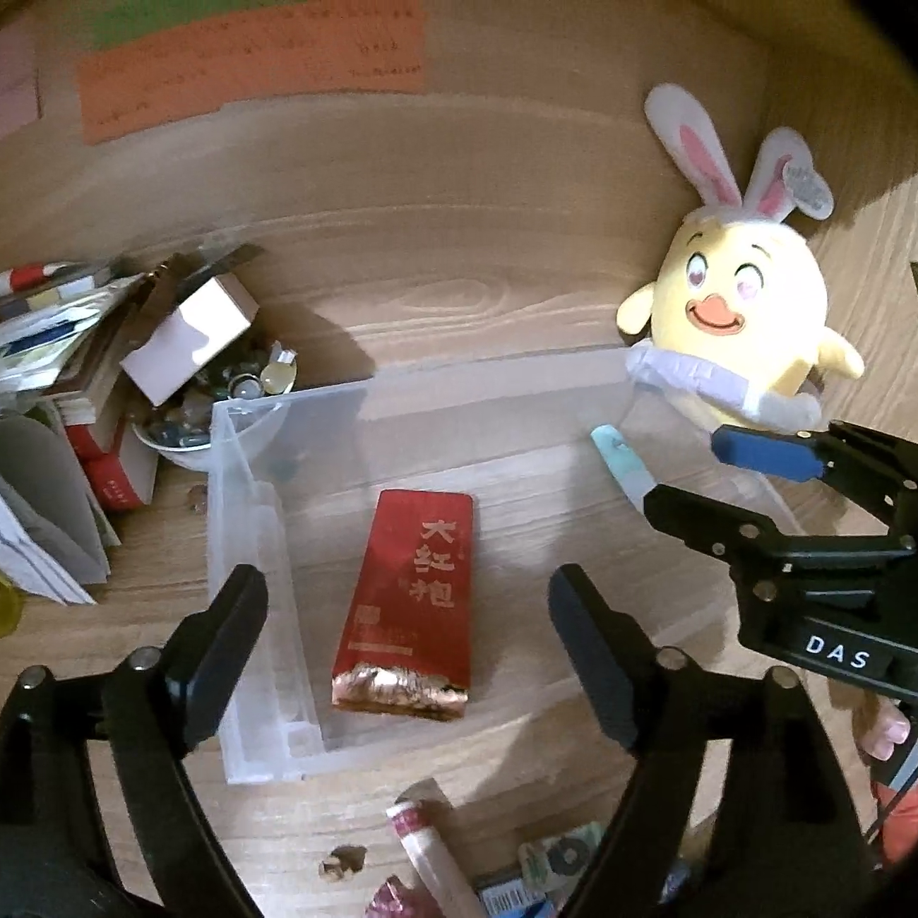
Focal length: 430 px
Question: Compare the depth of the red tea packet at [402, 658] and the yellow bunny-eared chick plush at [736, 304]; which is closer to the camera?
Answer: The red tea packet

